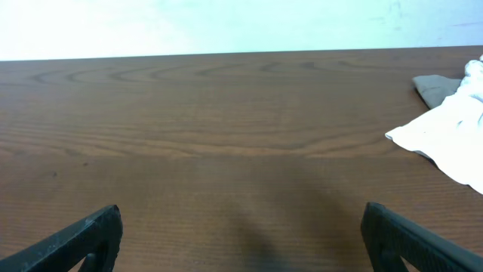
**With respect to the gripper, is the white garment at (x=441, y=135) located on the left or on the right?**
Aligning the TCP with the white garment at (x=441, y=135) requires a shift to the right.

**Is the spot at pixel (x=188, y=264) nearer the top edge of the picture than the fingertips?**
No.

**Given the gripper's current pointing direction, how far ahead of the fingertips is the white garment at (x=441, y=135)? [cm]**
Ignoring sideways offset, the white garment at (x=441, y=135) is ahead of the fingertips along the approach axis by 21.4 cm.

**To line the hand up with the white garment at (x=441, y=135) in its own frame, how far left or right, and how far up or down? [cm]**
To center the white garment at (x=441, y=135) on the tool axis, the gripper moves 25.9 cm right and 5.9 cm down.

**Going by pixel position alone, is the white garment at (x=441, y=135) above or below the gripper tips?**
In the camera image, the white garment at (x=441, y=135) is above the gripper tips.

